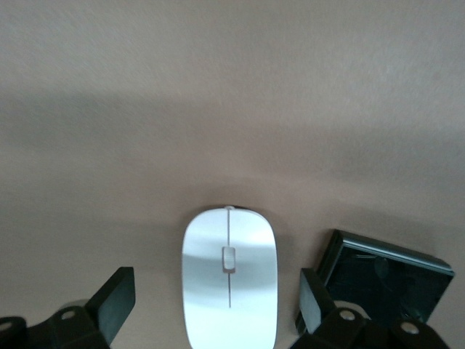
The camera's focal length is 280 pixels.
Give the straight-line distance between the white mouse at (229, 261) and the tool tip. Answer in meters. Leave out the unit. 0.016
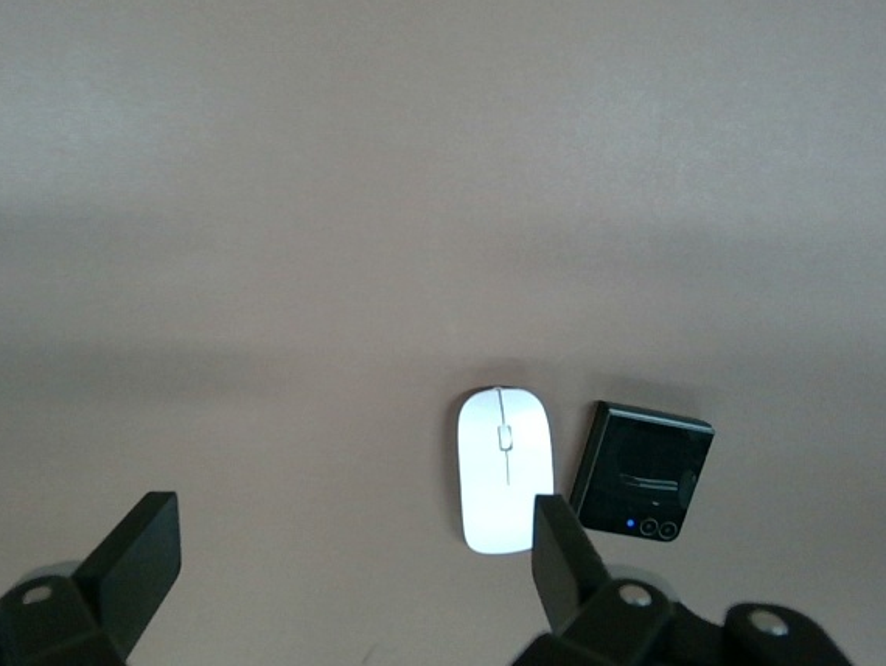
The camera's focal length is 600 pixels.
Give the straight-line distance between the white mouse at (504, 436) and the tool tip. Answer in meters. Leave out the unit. 0.213
